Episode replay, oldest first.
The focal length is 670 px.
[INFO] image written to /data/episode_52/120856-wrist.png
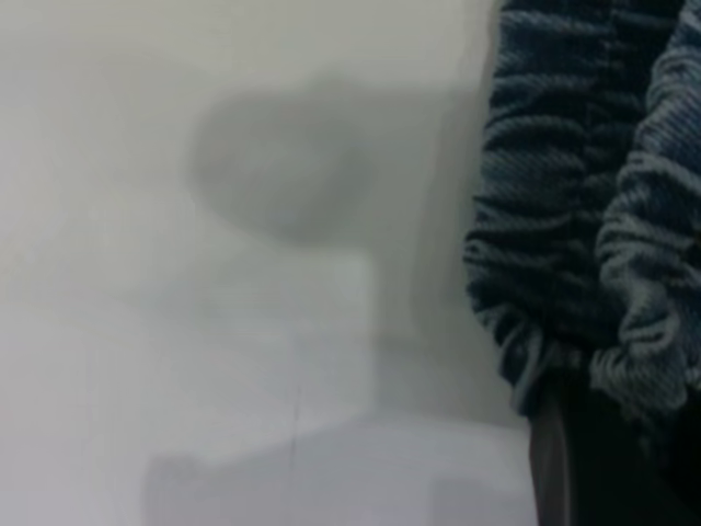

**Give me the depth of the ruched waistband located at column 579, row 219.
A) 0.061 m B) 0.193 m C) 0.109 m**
C

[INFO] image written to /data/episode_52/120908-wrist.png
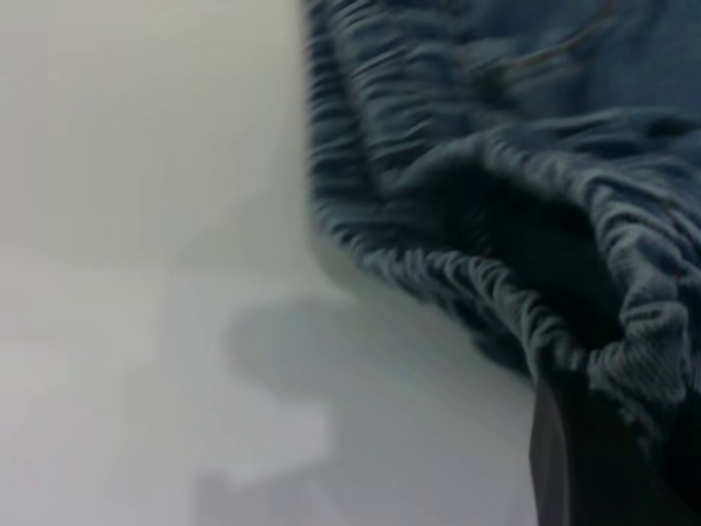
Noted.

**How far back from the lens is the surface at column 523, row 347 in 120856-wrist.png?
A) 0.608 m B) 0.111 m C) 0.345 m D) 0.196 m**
B

